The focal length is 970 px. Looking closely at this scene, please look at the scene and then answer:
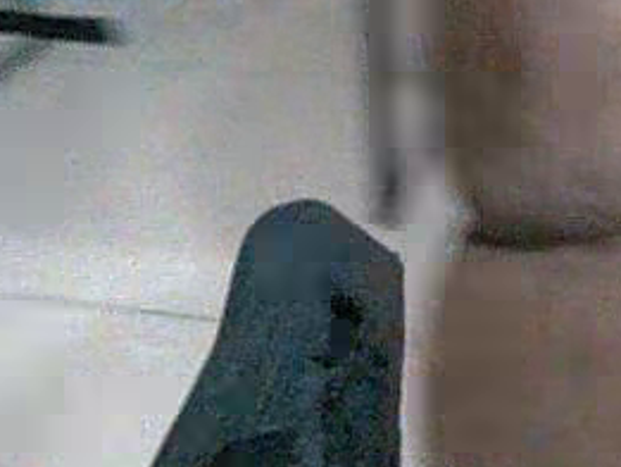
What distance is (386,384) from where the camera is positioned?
0.080 meters

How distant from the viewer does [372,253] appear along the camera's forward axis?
9.3 centimetres

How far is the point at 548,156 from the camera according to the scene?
1.663ft

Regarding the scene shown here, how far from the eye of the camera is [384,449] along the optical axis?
0.075 metres

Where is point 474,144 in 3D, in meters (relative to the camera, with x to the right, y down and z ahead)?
(0.090, -0.049, 0.521)

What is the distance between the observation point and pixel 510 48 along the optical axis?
485 mm

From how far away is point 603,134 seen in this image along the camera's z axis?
1.658 ft

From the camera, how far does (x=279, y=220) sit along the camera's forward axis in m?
0.097

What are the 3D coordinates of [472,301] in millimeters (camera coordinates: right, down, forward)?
(93, 39, 552)

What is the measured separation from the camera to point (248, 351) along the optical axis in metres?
0.073

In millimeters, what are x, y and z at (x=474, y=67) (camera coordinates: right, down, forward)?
(86, -87, 499)

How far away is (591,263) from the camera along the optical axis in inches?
21.04
